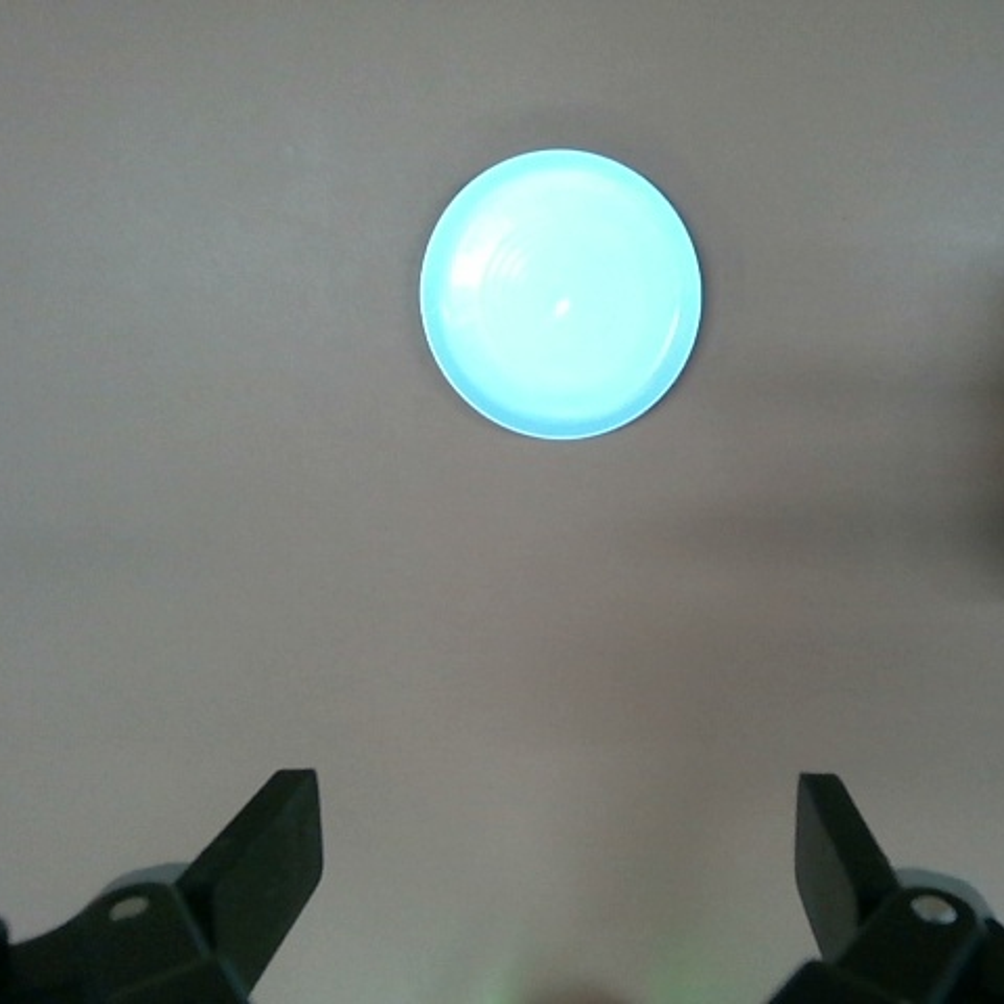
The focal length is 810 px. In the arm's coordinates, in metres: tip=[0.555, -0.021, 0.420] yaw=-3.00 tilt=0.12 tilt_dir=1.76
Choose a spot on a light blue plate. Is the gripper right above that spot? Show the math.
Light blue plate: at (557, 270)
Spot straight below the gripper: (590, 475)
Error right in the picture: about -0.019 m
Error up in the picture: about 0.141 m
Picture right, in the arm's axes = (cos(yaw), sin(yaw)) = (cos(-3.00), sin(-3.00)) = (-0.990, -0.141)
Picture up, in the arm's axes = (-sin(yaw), cos(yaw)) = (0.141, -0.990)
Move = error right * picture right + error up * picture up = -0.019 * (-0.990, -0.141) + 0.141 * (0.141, -0.990) = (0.039, -0.137) m
New position = tip + move = (0.555, -0.021) + (0.039, -0.137) = (0.594, -0.158) m
Length of the move = sqrt(0.039^2 + (-0.137)^2) = 0.142 m
Lined up (within 0.02 m)? 0.142 >= 0.02, so no
